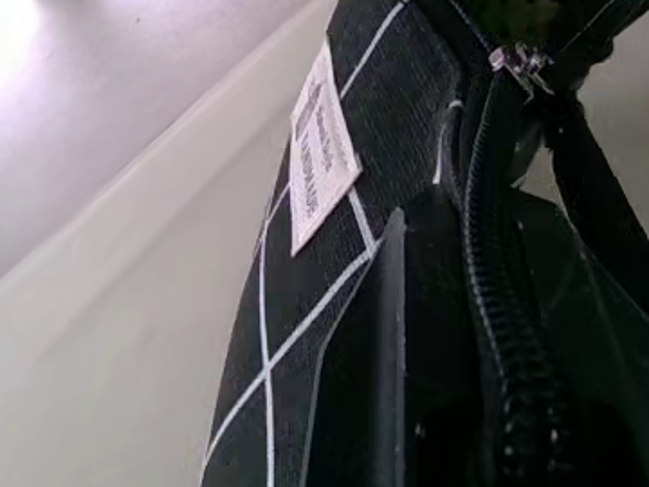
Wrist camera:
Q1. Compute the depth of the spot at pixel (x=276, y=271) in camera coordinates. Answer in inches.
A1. Somewhere near 6.5 inches.

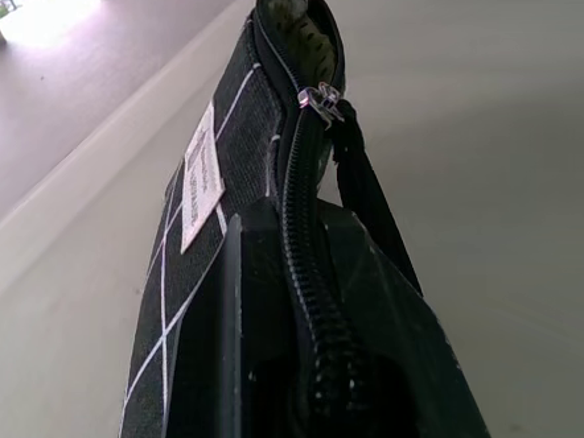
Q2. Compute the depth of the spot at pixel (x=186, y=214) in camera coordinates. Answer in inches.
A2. Somewhere near 5.8 inches.

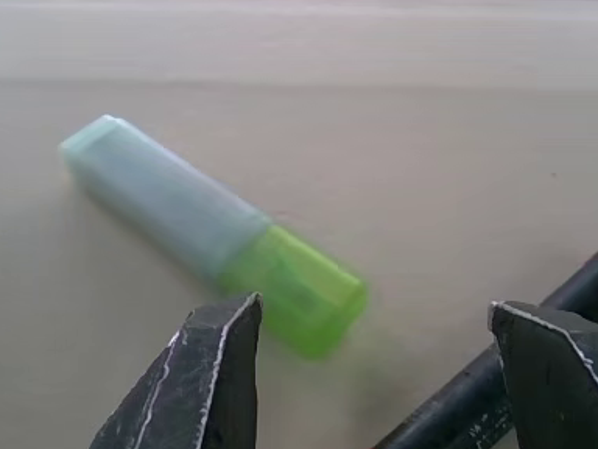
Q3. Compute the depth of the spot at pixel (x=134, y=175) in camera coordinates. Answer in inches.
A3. Somewhere near 6.6 inches.

